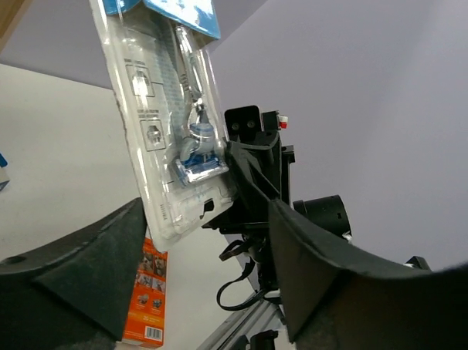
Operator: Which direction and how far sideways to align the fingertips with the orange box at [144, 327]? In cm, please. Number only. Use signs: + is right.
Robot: -11.7
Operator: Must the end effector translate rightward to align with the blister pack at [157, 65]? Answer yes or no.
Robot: No
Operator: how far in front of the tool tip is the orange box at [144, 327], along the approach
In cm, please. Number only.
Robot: 2.7
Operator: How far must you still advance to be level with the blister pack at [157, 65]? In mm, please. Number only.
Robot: 68
